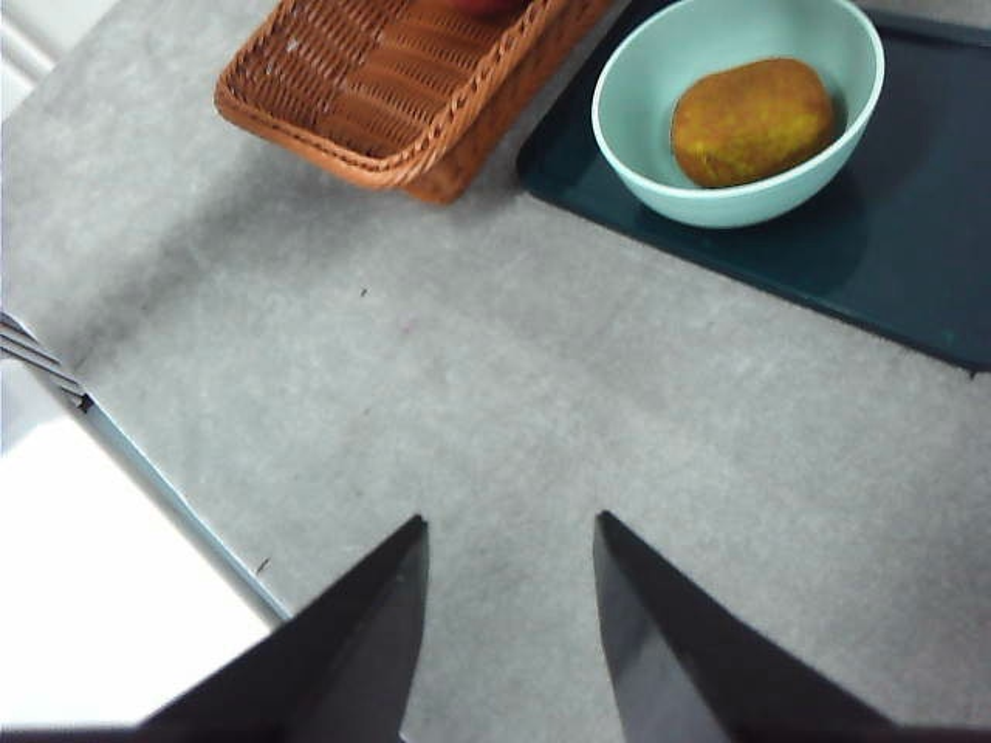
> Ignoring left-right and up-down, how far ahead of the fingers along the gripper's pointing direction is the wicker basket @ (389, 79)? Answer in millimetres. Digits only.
396
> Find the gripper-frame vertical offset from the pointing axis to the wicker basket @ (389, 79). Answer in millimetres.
83 up
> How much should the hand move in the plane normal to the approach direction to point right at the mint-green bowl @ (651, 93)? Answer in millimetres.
71 to the right and 74 up
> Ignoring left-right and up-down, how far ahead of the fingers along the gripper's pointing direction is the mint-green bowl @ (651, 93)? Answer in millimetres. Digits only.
273
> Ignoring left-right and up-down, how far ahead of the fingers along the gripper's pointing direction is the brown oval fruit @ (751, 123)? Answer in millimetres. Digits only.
216
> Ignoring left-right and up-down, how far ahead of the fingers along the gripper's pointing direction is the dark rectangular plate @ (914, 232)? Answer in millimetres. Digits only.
201
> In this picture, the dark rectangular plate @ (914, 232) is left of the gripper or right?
right
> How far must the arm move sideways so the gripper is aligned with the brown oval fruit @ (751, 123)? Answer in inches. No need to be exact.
4 to the right
